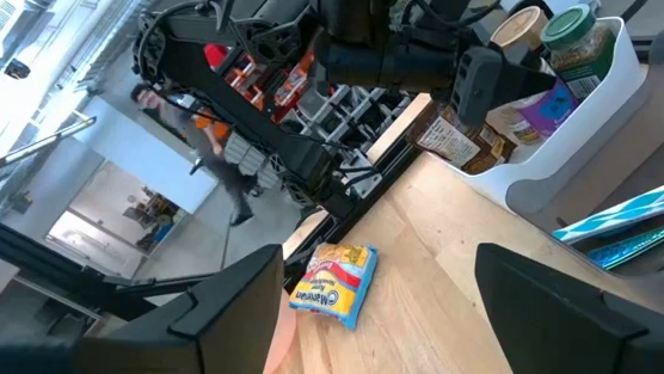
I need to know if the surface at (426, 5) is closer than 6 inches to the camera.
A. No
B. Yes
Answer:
A. No
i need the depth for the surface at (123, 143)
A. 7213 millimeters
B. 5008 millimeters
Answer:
B. 5008 millimeters
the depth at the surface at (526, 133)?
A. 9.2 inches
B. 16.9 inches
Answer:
B. 16.9 inches
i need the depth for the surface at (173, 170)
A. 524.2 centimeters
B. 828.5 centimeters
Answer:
A. 524.2 centimeters
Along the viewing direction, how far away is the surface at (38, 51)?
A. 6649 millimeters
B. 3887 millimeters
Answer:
B. 3887 millimeters
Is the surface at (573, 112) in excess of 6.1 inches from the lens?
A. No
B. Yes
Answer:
B. Yes
